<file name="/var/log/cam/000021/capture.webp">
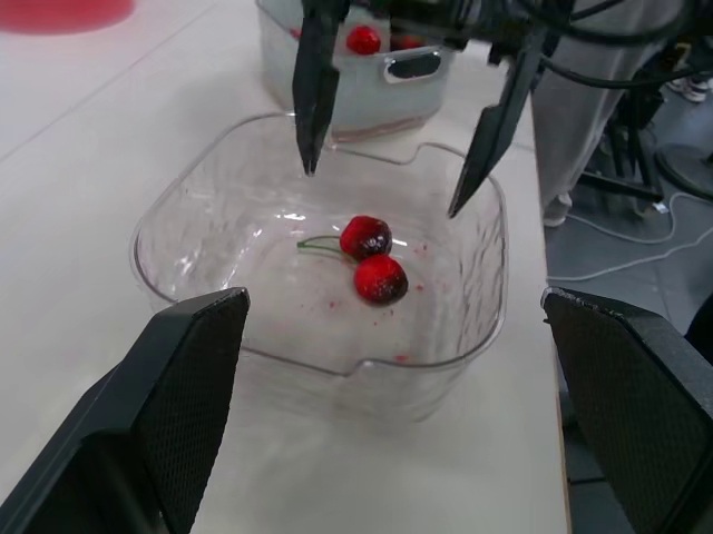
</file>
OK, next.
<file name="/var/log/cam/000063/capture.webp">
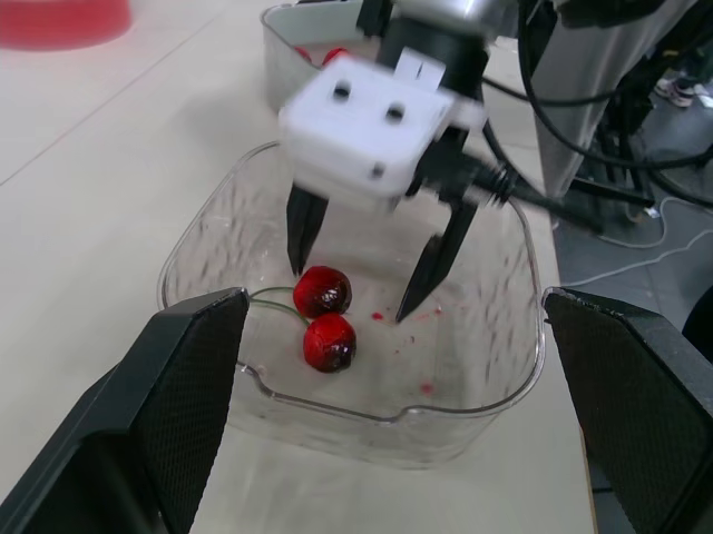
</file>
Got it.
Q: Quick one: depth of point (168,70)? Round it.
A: 17 inches.
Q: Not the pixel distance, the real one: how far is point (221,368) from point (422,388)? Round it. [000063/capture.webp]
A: 7 inches.
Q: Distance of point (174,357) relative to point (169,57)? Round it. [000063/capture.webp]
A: 20 inches.
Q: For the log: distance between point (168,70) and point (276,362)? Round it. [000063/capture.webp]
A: 14 inches.
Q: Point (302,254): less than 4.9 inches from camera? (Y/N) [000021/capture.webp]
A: N.
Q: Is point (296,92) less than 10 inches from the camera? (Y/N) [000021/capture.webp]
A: Y.
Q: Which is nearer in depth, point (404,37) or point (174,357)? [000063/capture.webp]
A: Point (174,357).
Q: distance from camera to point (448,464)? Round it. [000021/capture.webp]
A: 8 inches.
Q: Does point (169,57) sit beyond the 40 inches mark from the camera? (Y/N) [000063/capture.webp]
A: N.
